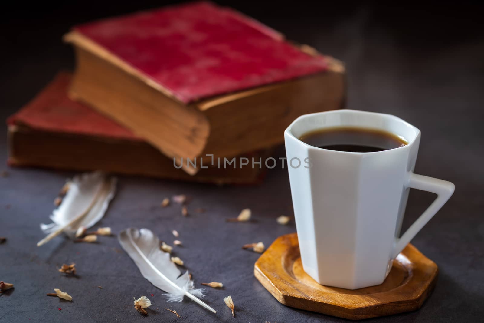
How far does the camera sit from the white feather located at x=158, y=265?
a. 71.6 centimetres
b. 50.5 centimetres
b. 50.5 centimetres
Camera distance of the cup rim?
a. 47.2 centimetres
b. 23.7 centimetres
a. 47.2 centimetres
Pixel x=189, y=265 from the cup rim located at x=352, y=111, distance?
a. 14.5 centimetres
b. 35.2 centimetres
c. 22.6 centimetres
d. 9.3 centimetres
a. 14.5 centimetres
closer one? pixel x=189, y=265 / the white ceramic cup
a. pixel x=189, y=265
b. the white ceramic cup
b. the white ceramic cup
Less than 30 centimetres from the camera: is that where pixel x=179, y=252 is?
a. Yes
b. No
b. No
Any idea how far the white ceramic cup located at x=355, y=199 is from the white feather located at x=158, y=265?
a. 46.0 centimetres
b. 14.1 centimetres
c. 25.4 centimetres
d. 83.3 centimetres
b. 14.1 centimetres
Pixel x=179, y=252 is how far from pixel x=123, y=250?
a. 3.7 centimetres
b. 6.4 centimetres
a. 3.7 centimetres
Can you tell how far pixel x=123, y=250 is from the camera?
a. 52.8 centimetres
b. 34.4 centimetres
a. 52.8 centimetres
